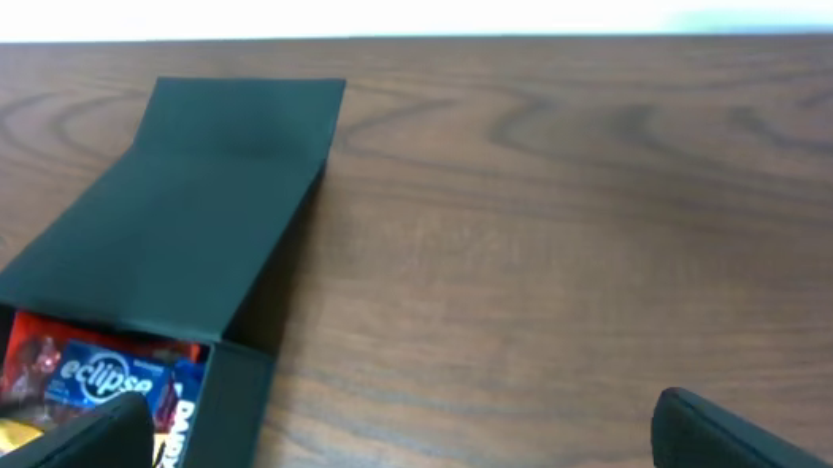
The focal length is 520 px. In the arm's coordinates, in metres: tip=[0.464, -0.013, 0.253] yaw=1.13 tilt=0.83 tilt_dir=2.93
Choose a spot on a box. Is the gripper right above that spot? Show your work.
Box: at (218, 421)
Going straight down, the gripper lands at: (490, 441)
Offset right in the picture ≈ -0.164 m
Offset up in the picture ≈ 0.010 m
Picture right, in the arm's axes = (cos(yaw), sin(yaw)) = (cos(1.13), sin(1.13)) = (0.427, 0.904)
Picture up, in the arm's axes = (-sin(yaw), cos(yaw)) = (-0.904, 0.427)
Move = offset right * picture right + offset up * picture up = -0.164 * (0.427, 0.904) + 0.010 * (-0.904, 0.427) = (-0.079, -0.144) m
Goal = tip + move = (0.464, -0.013) + (-0.079, -0.144) = (0.385, -0.157) m
Length of the move = sqrt((-0.079)^2 + (-0.144)^2) = 0.164 m
Lined up (within 0.02 m)? 0.164 >= 0.02, so no
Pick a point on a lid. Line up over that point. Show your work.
Lid: at (210, 199)
Going straight down, the gripper lands at: (490, 441)
Offset right in the picture ≈ -0.207 m
Offset up in the picture ≈ 0.178 m
Picture right, in the arm's axes = (cos(yaw), sin(yaw)) = (cos(1.13), sin(1.13)) = (0.427, 0.904)
Picture up, in the arm's axes = (-sin(yaw), cos(yaw)) = (-0.904, 0.427)
Move = offset right * picture right + offset up * picture up = -0.207 * (0.427, 0.904) + 0.178 * (-0.904, 0.427) = (-0.249, -0.111) m
Goal = tip + move = (0.464, -0.013) + (-0.249, -0.111) = (0.215, -0.124) m
Length of the move = sqrt((-0.249)^2 + (-0.111)^2) = 0.273 m
Lined up before the move (within 0.02 m)? 0.273 >= 0.02, so no
